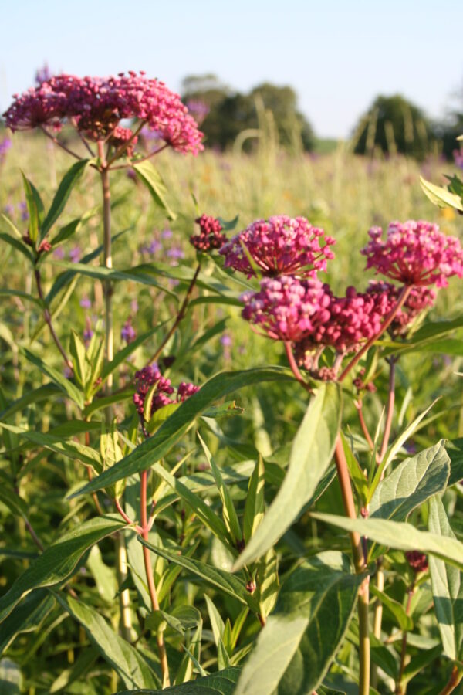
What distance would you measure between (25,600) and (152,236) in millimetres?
2980

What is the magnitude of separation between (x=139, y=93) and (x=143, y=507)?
878 millimetres

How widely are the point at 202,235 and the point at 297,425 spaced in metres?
1.12

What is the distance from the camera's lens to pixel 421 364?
248 centimetres

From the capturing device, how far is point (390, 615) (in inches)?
53.5

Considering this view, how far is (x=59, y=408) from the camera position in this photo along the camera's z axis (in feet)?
8.46

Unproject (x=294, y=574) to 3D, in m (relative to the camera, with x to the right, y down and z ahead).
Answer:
(0.07, 0.25, 0.72)

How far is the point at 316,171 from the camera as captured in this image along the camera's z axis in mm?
9023

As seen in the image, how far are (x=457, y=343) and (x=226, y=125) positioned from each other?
29.8 metres

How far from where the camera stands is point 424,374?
246 centimetres

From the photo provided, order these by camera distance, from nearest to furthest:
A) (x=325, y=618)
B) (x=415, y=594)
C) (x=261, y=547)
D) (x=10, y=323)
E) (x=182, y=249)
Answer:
(x=261, y=547) < (x=325, y=618) < (x=415, y=594) < (x=10, y=323) < (x=182, y=249)

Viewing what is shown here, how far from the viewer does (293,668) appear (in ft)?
2.12

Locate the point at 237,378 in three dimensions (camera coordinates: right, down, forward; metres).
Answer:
(0.01, 0.04, 0.74)

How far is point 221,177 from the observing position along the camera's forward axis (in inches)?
276

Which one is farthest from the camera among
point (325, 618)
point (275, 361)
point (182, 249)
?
point (182, 249)

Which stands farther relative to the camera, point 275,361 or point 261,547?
point 275,361

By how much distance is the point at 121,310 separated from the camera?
2.83 meters

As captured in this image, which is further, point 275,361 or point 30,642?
point 275,361

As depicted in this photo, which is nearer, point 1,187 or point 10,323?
point 10,323

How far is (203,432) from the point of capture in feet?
6.65

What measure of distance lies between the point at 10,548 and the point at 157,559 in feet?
1.58

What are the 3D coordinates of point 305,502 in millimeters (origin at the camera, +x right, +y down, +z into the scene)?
(67, 141, 587)

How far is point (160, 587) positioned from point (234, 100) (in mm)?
31876
